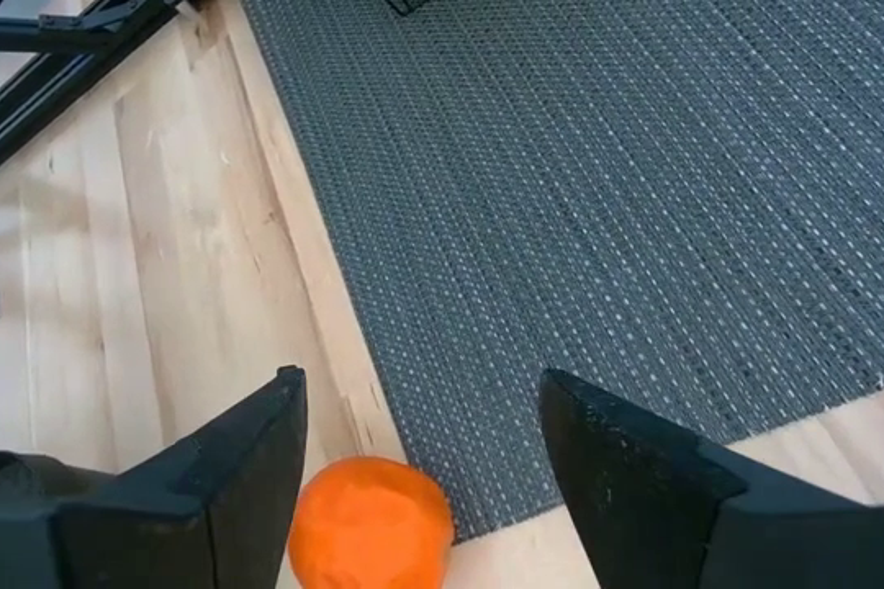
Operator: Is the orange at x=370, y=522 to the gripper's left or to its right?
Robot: Left, no doubt.
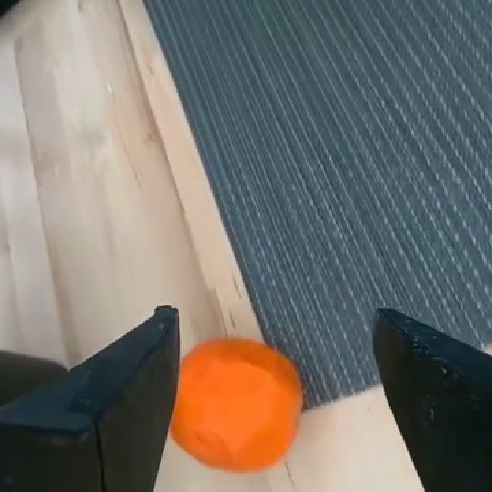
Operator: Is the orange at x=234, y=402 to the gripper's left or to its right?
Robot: Left, no doubt.
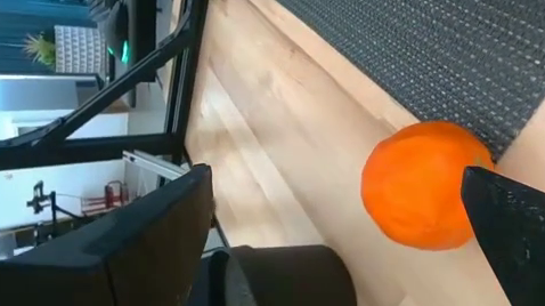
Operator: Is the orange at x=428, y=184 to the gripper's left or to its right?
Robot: Right, no doubt.
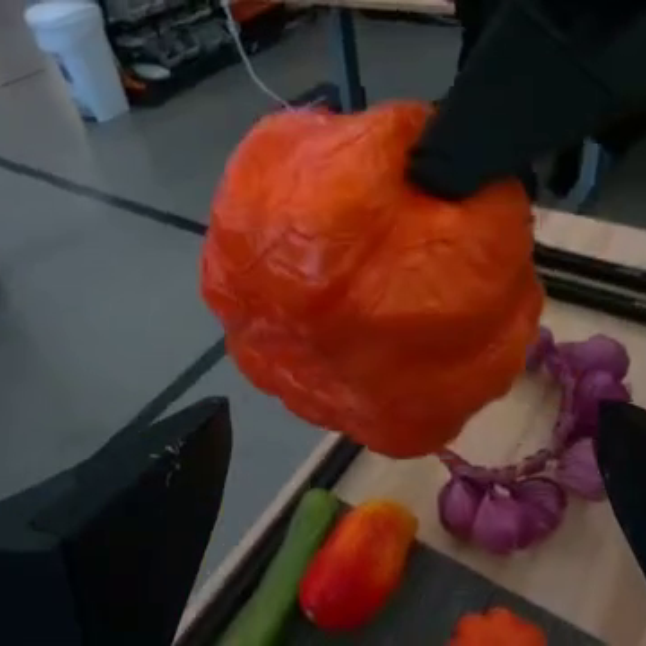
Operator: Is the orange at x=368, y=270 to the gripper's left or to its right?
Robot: Left, no doubt.
